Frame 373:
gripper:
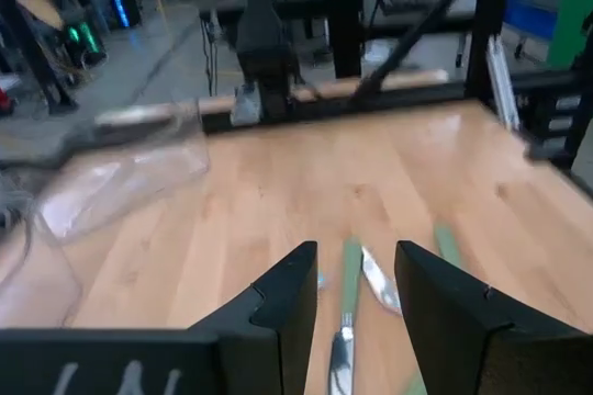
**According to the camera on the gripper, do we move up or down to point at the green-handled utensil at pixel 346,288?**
down

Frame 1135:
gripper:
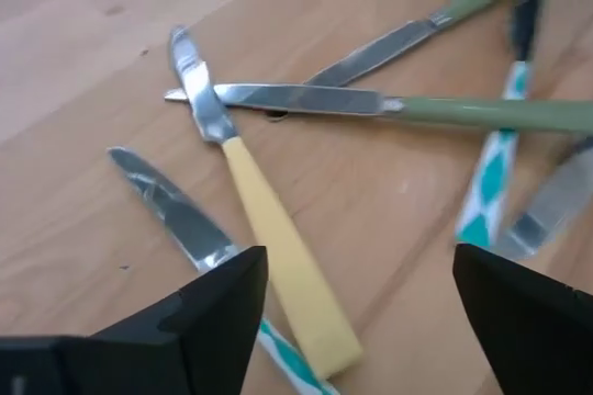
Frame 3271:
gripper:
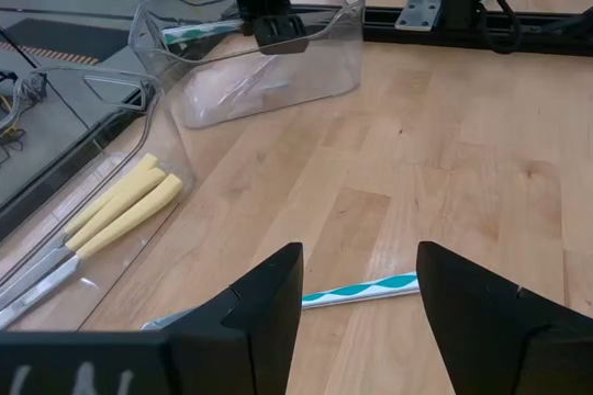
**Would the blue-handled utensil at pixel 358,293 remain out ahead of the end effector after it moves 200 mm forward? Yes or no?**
no

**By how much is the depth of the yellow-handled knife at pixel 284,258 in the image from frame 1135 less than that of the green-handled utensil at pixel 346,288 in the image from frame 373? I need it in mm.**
197

